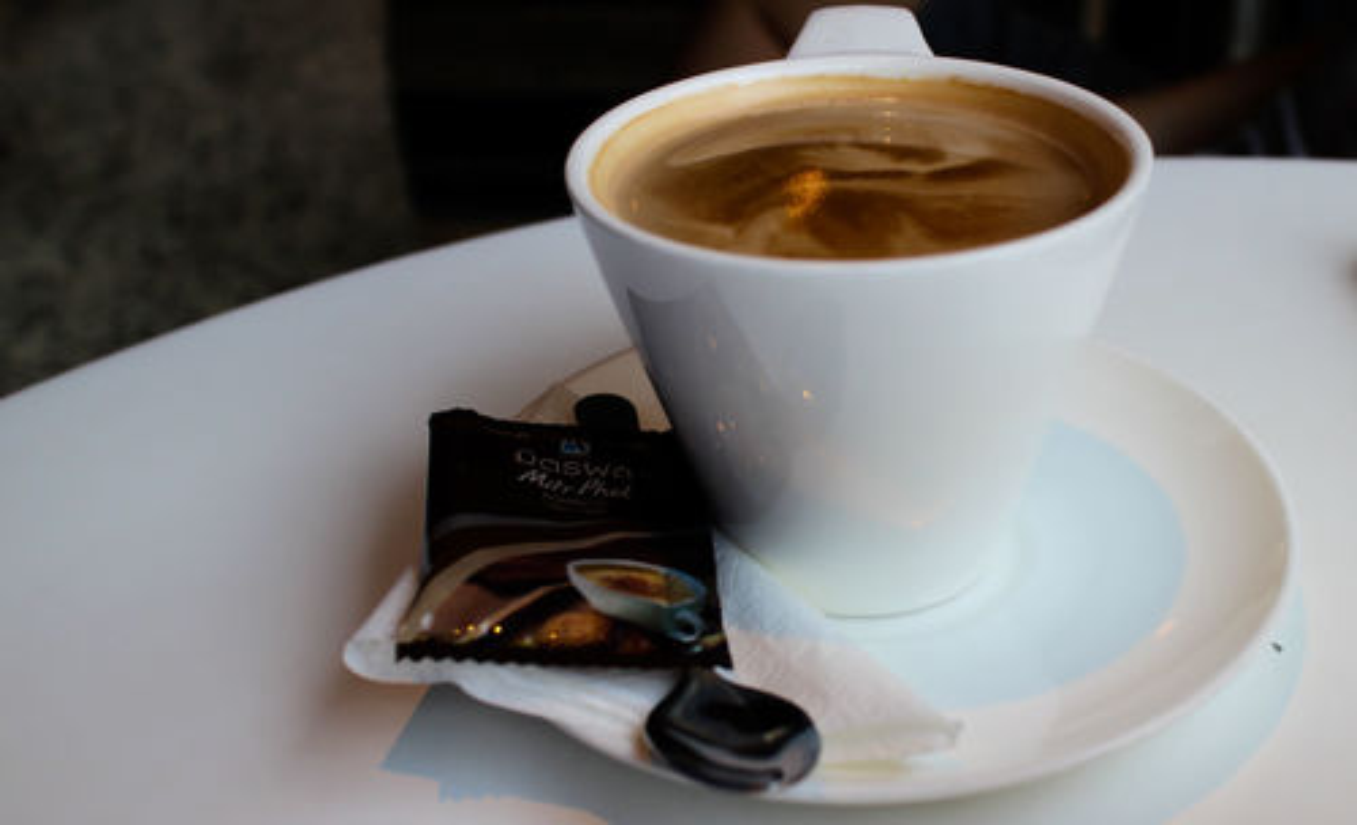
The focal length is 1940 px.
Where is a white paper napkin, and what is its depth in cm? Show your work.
Location: (753, 636)
Edge pixels: (384, 603), (959, 723)
Span in pixels = √((959 − 384)² + (723 − 603)²) = 587 px
True span ≈ 8.9 cm
Depth = focal length × true span / span in pixels = 1940 × 8.9 / 587 = 29.4 cm
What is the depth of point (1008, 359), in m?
0.302
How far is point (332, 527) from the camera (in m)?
0.359
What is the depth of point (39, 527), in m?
0.365
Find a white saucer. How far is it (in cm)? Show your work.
Location: (1073, 590)
Edge pixels: (617, 758), (1279, 503)
Span in pixels = √((1279 − 617)² + (758 − 503)²) = 709 px
True span ≈ 11.7 cm
Depth = focal length × true span / span in pixels = 1940 × 11.7 / 709 = 32.0 cm
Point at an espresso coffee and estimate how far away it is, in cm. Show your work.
Location: (856, 169)
Edge pixels: (590, 180), (1127, 164)
Span in pixels = √((1127 − 590)² + (180 − 164)²) = 537 px
True span ≈ 9.7 cm
Depth = focal length × true span / span in pixels = 1940 × 9.7 / 537 = 35.0 cm
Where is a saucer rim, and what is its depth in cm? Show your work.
Location: (1051, 761)
Edge pixels: (568, 734), (1290, 549)
Span in pixels = √((1290 − 568)² + (734 − 549)²) = 745 px
True span ≈ 10.5 cm
Depth = focal length × true span / span in pixels = 1940 × 10.5 / 745 = 27.3 cm
